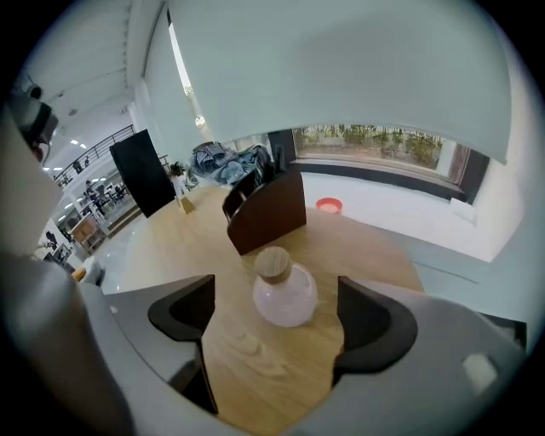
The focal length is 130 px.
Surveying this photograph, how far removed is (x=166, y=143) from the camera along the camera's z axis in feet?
5.17

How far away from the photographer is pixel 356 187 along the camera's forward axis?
459mm

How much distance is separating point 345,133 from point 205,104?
3.294ft

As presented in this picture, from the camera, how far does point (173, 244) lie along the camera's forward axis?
31.8 cm

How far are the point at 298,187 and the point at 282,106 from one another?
0.46 metres

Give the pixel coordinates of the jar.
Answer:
(283, 296)

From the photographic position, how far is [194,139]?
112.2 centimetres

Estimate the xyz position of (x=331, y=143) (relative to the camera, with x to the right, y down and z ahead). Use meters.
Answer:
(0.313, -0.392, 0.606)

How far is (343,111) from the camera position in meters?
0.32

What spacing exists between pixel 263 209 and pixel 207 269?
0.565 ft

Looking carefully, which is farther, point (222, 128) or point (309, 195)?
point (222, 128)

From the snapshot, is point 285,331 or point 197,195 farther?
point 197,195

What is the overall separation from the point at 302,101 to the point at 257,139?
43.2cm

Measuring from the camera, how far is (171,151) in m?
1.64

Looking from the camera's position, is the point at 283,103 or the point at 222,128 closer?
the point at 283,103

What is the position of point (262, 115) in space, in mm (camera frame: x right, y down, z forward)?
(-53, -486, 527)

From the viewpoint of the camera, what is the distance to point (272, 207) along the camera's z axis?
0.718 ft

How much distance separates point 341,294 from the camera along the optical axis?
0.310 feet
